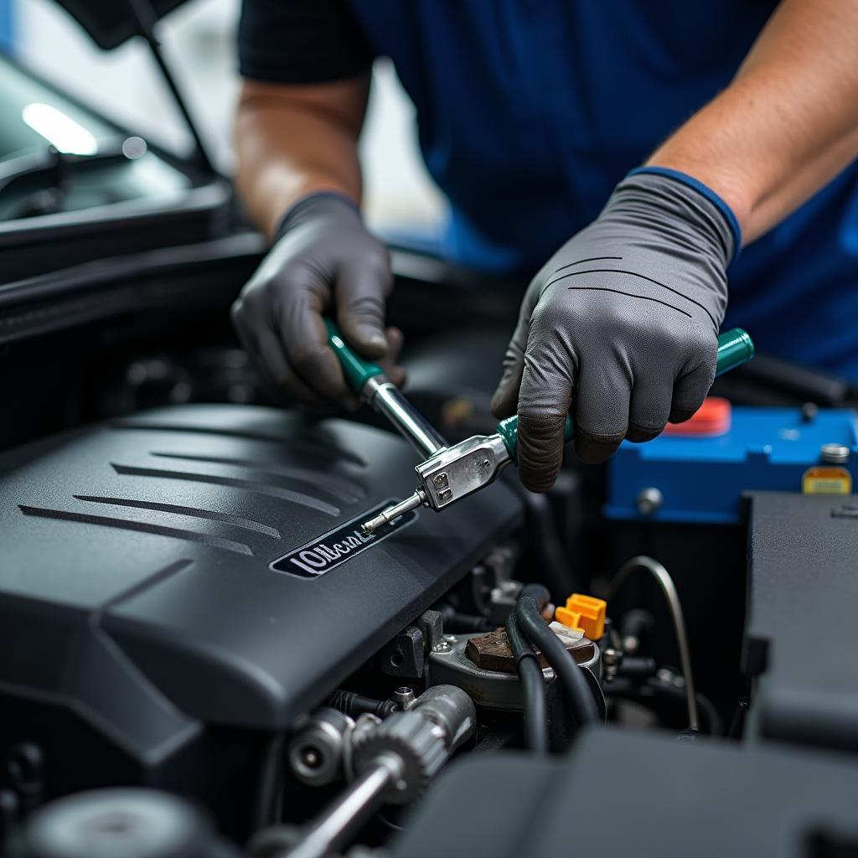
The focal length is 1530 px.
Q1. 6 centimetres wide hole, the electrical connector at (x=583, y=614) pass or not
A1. yes

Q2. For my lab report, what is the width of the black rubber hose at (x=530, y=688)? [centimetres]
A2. 1.0 centimetres

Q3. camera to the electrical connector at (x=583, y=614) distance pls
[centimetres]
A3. 78.0 centimetres

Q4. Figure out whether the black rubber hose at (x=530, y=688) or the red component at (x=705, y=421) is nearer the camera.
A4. the black rubber hose

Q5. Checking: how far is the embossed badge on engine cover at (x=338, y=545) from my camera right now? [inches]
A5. 30.1 inches

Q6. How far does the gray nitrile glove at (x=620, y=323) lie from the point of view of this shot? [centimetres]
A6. 79.2 centimetres

